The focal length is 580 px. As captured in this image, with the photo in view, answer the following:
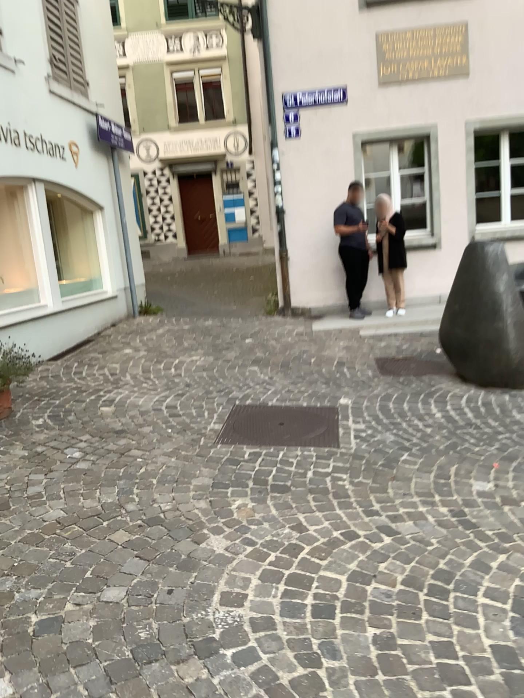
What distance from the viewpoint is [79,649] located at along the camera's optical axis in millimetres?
1986

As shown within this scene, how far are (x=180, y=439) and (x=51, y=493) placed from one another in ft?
3.21

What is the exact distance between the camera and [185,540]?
268cm

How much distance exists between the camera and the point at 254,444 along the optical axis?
3.78 m

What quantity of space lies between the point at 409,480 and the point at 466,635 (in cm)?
121

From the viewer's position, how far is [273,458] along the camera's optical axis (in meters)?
3.58

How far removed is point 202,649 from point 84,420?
8.34ft

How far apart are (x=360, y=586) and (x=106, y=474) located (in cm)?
165

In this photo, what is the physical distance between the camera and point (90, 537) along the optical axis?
2689 millimetres

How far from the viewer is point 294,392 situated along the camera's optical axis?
15.6 feet

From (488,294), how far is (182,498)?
118 inches

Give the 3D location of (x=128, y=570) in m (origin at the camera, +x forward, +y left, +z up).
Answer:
(2.44, 0.56, -0.93)

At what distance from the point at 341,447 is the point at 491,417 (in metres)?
1.21

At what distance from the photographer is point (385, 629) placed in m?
2.12

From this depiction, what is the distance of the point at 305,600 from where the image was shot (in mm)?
2260

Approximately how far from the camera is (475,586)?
2375 mm

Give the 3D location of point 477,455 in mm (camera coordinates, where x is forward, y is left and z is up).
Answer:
(3557, -1307, -661)

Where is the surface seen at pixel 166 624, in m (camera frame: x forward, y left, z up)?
(2.12, 0.35, -1.01)
